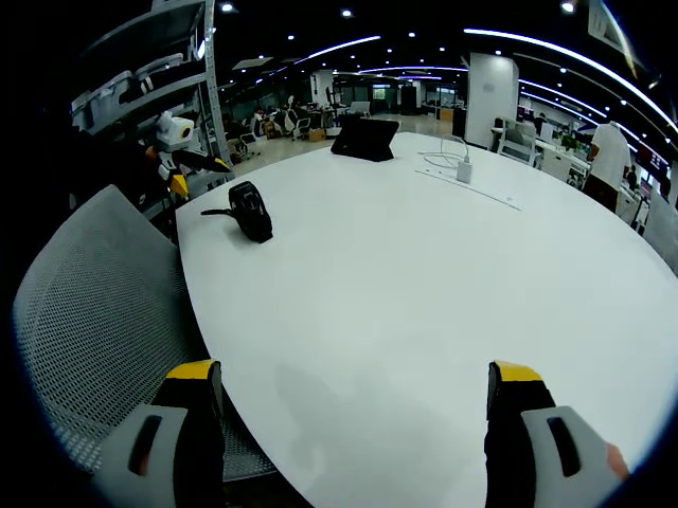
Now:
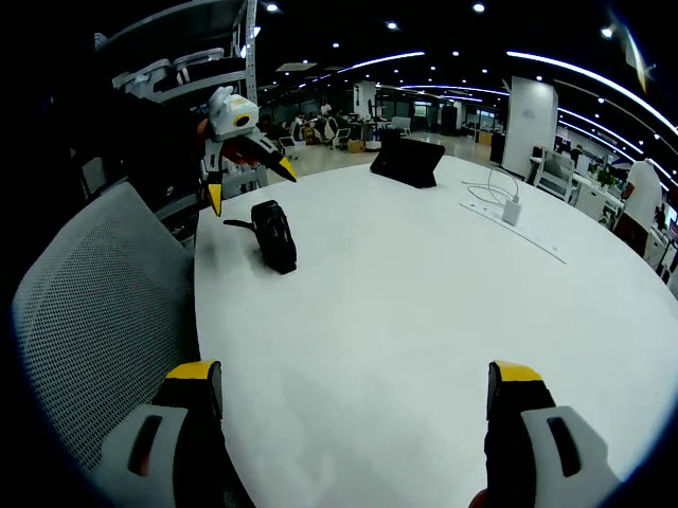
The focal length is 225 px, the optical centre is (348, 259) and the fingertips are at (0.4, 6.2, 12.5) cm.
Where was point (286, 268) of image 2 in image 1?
[264, 236]
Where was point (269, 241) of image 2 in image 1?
[247, 216]
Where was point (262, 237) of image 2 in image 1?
[240, 214]
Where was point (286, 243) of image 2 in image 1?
[262, 216]
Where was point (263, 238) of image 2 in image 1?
[241, 215]
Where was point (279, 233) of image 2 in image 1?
[255, 206]
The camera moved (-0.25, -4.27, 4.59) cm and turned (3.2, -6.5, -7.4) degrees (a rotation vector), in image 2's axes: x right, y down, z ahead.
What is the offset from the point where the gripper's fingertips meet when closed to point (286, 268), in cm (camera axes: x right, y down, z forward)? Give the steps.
Same point in image 1: (264, 236)
Lens distortion: too large to triangulate
Depth ≈ 30.9 cm
Right of the camera ≈ -8.7 cm
Down from the camera ≈ 1.2 cm
Offset = (right, down, depth) − fingertips = (-8.7, 1.2, 30.9) − (0.4, 6.2, 12.5) = (-9.1, -5.0, 18.4) cm
Between the fingers? no
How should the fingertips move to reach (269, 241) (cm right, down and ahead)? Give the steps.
Same point in image 1: (247, 216)
Lens distortion: too large to triangulate
Depth ≈ 29.2 cm
Right of the camera ≈ -10.6 cm
Down from the camera ≈ -2.4 cm
Offset = (right, down, depth) − fingertips = (-10.6, -2.4, 29.2) − (0.4, 6.2, 12.5) = (-11.0, -8.6, 16.7) cm
Between the fingers? no
